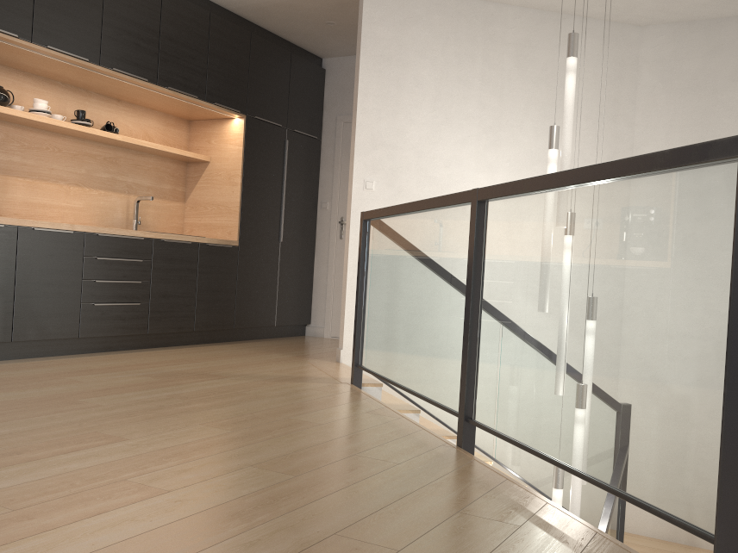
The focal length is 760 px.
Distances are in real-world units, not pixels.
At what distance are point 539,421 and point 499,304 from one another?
0.48 m

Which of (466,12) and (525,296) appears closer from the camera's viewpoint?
(525,296)

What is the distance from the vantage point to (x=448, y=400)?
3.15m

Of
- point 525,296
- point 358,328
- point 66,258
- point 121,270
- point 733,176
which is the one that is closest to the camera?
point 733,176

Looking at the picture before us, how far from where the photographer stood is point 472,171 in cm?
566

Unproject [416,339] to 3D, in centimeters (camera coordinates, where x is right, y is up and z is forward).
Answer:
(22, -29, 353)

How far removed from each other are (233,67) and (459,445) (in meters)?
4.21

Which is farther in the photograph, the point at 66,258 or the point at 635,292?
the point at 66,258

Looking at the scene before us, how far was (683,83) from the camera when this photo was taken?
5892 mm

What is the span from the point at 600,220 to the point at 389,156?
338 cm

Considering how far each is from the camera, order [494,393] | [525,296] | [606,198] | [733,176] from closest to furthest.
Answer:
1. [733,176]
2. [606,198]
3. [525,296]
4. [494,393]

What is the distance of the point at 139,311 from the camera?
5.37 m

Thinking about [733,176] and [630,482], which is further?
[630,482]

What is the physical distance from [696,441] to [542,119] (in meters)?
4.36

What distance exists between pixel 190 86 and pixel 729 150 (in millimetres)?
4691

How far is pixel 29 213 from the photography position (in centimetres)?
521

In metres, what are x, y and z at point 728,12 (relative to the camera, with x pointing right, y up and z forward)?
(2.62, 1.92, 5.66)

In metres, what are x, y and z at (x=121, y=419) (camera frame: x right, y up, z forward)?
(-1.00, -0.58, 3.06)

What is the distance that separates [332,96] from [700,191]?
586cm

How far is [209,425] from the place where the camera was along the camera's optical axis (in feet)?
10.0

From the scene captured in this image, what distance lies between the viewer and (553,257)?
242 centimetres

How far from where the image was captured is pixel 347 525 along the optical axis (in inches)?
77.7

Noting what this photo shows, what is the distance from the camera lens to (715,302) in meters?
1.75
